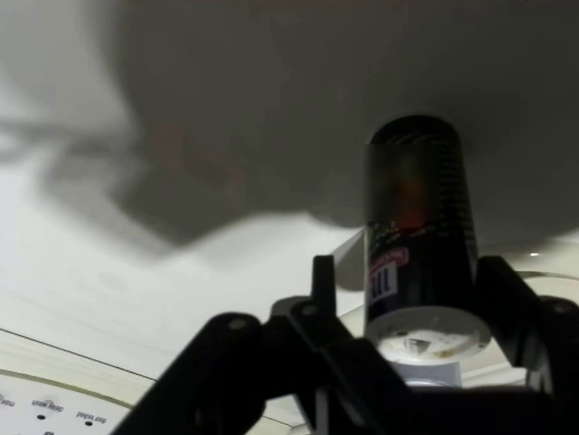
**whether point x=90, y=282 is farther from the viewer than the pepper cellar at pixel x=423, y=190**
Yes

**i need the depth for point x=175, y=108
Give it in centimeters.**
Approximately 20.9 centimeters

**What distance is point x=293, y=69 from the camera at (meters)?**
Approximately 0.188 meters

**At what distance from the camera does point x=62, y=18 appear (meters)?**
Approximately 0.183 meters

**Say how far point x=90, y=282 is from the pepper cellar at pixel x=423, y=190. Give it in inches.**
Approximately 9.6 inches

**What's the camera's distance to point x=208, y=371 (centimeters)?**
Approximately 9.9 centimeters

